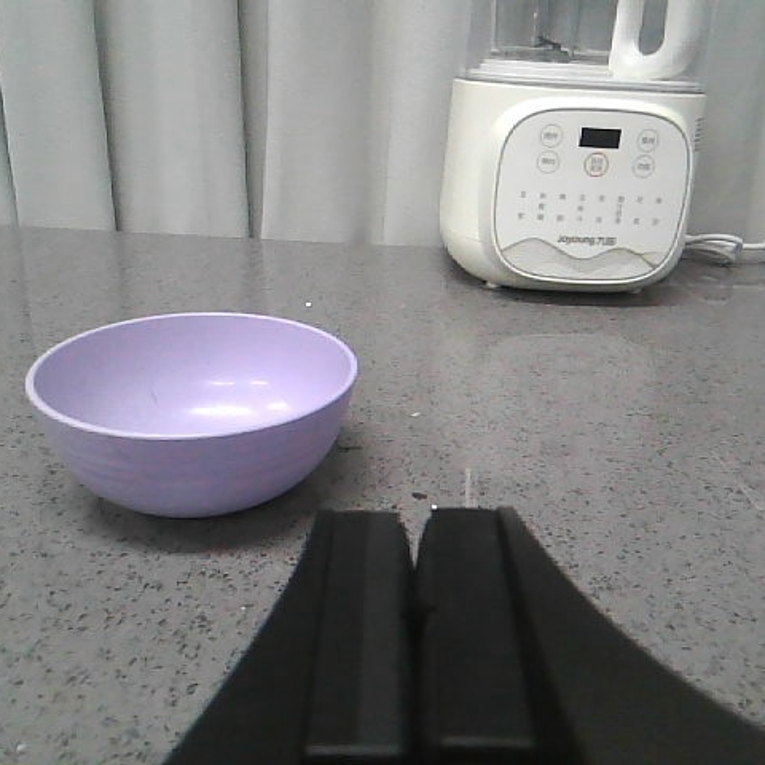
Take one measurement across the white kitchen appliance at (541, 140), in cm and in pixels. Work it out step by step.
Real size ~ 19.6 cm
Endpoints: (449, 136), (697, 148)
Size in the image = sqrt((697 - 449)**2 + (148 - 136)**2) = 248 px
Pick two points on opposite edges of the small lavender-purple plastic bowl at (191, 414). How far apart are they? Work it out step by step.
Real size ~ 11.3 cm
Endpoints: (42, 422), (346, 407)
Size in the image = sqrt((346 - 42)**2 + (422 - 407)**2) = 304 px
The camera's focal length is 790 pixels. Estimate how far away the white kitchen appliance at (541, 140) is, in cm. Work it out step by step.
Depth = focal length * real size / size in the image = 790 * 19.6 / 248 = 62.4 cm
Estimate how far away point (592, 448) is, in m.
0.41
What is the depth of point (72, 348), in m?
0.36
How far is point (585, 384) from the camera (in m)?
0.49
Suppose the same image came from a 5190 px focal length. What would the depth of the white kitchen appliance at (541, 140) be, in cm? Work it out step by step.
Depth = focal length * real size / size in the image = 5190 * 19.6 / 248 = 410.2 cm
